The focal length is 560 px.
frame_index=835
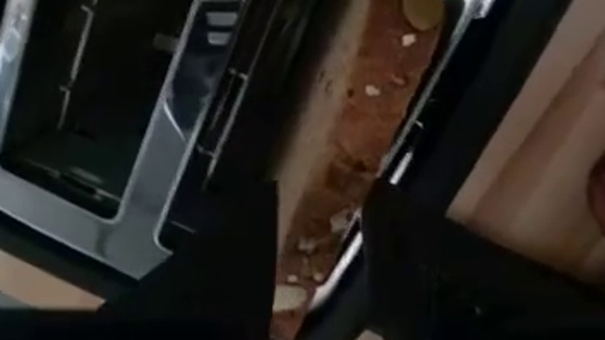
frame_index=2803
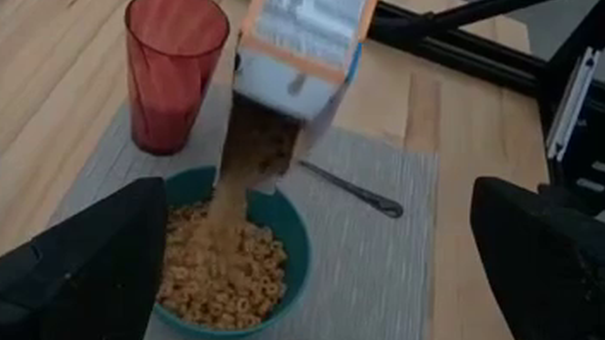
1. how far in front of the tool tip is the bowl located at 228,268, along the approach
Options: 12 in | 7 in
12 in
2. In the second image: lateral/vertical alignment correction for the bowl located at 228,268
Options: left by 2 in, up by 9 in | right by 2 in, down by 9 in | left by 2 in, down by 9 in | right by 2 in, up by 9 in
left by 2 in, down by 9 in
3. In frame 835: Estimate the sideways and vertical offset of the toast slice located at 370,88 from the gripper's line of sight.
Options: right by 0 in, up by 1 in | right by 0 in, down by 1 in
right by 0 in, up by 1 in
